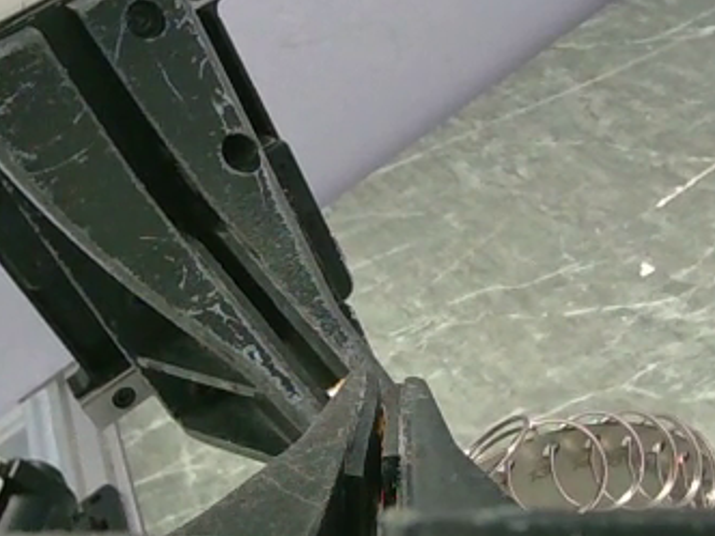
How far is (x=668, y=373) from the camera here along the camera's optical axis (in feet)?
1.81

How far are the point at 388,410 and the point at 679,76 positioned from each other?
2.355 ft

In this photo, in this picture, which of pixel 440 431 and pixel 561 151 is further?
pixel 561 151

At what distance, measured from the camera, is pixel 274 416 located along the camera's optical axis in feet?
0.65

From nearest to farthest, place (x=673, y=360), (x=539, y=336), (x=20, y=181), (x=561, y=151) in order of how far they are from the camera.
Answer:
(x=20, y=181) → (x=673, y=360) → (x=539, y=336) → (x=561, y=151)

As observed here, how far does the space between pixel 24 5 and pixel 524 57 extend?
79.0cm

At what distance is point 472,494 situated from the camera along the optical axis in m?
0.09

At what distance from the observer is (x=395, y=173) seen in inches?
33.74

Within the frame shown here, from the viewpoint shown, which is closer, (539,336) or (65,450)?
(539,336)

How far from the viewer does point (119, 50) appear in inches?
6.83

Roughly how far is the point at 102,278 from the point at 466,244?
1.842 feet

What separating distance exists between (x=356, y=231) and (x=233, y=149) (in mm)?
639

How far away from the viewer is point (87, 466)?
2.532 feet

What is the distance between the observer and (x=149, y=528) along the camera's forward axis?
0.69 metres

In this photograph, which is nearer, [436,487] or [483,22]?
[436,487]

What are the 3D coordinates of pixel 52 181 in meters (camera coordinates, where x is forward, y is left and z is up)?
(0.171, 0.059, 0.017)

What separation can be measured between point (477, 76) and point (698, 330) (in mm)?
432

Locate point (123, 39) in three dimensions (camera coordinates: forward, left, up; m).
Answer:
(0.174, 0.046, 0.045)

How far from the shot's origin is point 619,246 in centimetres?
64.9

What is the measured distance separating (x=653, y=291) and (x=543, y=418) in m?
0.13

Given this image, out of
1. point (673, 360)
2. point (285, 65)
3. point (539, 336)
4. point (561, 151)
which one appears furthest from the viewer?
point (285, 65)

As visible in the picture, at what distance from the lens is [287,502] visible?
8.8cm

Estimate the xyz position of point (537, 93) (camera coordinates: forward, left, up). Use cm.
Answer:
(83.5, -18.0, 17.3)
